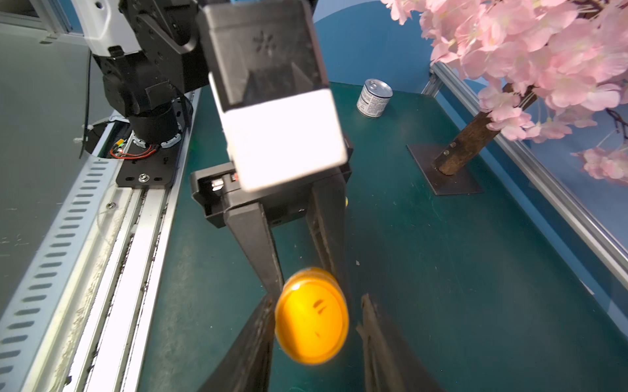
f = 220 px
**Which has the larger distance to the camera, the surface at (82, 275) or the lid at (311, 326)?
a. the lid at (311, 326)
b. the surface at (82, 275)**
b.

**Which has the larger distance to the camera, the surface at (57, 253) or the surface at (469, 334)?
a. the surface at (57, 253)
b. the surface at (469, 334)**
b.

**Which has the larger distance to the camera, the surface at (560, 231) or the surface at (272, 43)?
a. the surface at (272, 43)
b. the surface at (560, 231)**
b.

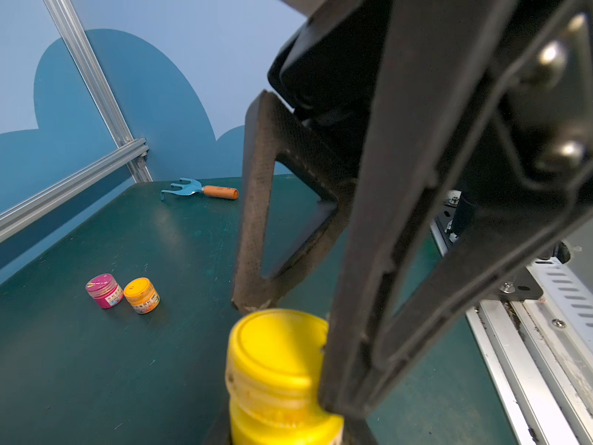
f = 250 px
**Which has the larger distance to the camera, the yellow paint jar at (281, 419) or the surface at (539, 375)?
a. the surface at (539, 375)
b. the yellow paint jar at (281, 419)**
a.

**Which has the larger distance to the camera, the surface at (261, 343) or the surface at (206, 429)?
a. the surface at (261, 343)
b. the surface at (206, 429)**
b.

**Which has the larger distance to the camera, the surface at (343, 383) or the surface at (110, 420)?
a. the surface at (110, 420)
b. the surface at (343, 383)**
a.

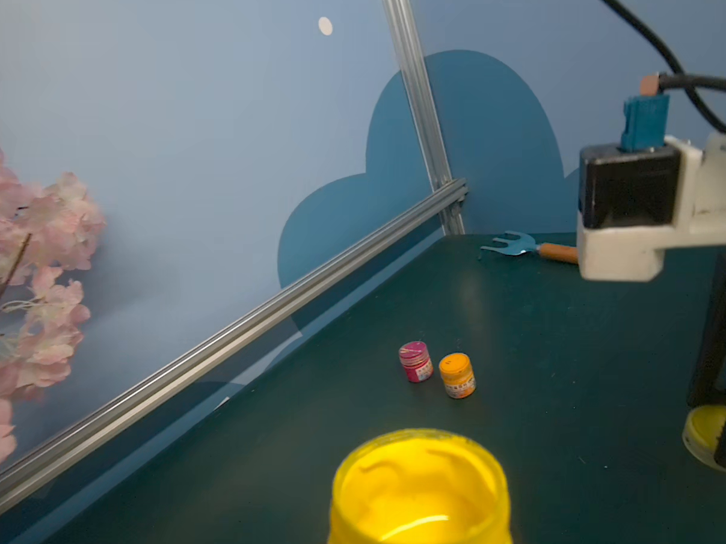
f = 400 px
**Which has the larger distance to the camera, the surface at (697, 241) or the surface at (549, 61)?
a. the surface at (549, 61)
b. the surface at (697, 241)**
a.

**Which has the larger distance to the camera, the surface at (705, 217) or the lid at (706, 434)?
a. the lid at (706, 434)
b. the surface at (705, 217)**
a.

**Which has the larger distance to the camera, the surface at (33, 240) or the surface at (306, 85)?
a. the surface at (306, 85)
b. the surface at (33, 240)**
a.

